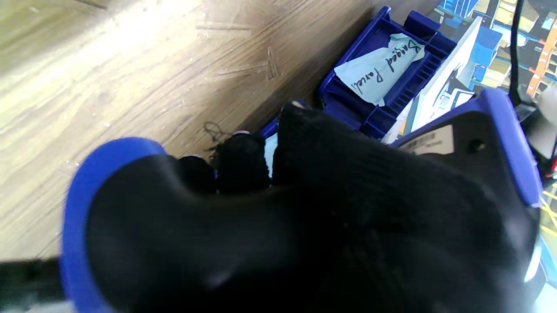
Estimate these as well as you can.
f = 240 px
1. Q: distance between pixel x=202, y=120 and the bin label seen at x=383, y=69? Use a full sentence.
The estimated distance from the bin label seen at x=383, y=69 to pixel x=202, y=120 is 306 millimeters.
2. distance from camera to the bin label seen at x=383, y=69? Use a full sentence.
The camera is separated from the bin label seen at x=383, y=69 by 389 millimeters.
3. Could you estimate how far pixel x=330, y=91 is from the camera? Use a full sentence.
From the viewpoint of this photo, pixel x=330, y=91 is 400 millimeters away.
4. Given pixel x=108, y=139 and pixel x=232, y=271, return the one closer to the camera. Use a full sentence.
Comparing pixel x=108, y=139 with pixel x=232, y=271, the nearer to the camera is pixel x=232, y=271.
5. I need the actual distance from pixel x=232, y=271 to pixel x=474, y=231, not the on-screen one. Use a full sentence.
Going straight from pixel x=232, y=271 to pixel x=474, y=231 covers 69 millimeters.
6. Quick sanity check: pixel x=202, y=120 more than 100 millimeters out from the camera? Write 1 for yes and 0 for no.
1
7. Compute the depth of pixel x=82, y=242 in camera coordinates. Use a full sentence.
In this image, the depth of pixel x=82, y=242 is roughly 59 millimeters.
